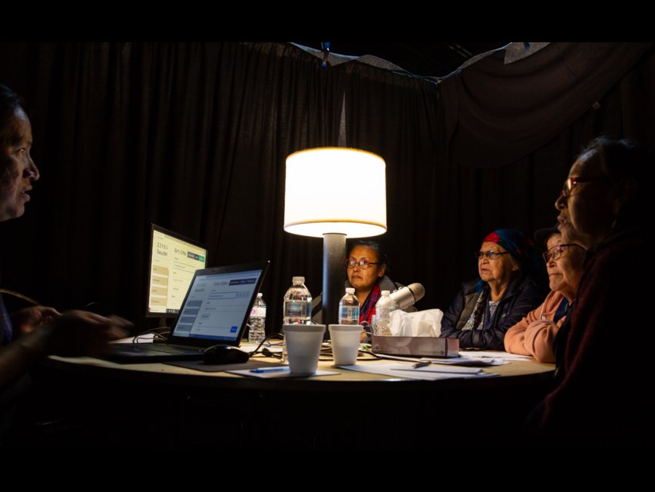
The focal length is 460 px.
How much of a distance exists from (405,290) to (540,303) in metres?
1.02

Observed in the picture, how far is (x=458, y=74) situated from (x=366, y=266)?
5.19 ft

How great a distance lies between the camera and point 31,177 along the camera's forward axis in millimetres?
1300

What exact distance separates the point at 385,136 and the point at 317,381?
2.90 m

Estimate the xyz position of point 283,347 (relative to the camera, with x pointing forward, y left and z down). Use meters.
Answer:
(1.45, 0.14, 0.32)

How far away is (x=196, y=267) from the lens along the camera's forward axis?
7.50ft

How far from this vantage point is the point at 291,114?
328 centimetres

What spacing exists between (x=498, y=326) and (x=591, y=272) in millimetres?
1638

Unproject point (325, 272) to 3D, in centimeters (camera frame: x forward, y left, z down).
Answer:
(190, 1, 11)

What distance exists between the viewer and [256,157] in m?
3.11

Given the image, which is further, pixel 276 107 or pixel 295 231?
pixel 276 107

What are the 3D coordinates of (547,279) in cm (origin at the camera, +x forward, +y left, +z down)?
(282, -137, 21)

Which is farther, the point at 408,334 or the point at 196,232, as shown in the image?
the point at 196,232

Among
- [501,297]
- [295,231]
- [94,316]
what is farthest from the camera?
[501,297]

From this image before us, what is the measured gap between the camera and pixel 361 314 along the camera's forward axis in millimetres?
3335

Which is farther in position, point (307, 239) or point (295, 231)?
point (307, 239)

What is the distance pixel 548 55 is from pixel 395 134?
4.07 feet

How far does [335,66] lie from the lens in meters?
3.44

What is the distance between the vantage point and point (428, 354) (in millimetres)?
1412

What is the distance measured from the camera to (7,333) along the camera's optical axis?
3.90 feet

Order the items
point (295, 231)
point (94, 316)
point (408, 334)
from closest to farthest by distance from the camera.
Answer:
point (94, 316) < point (408, 334) < point (295, 231)

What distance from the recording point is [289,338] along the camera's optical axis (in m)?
1.05

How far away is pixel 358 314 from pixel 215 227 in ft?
3.70
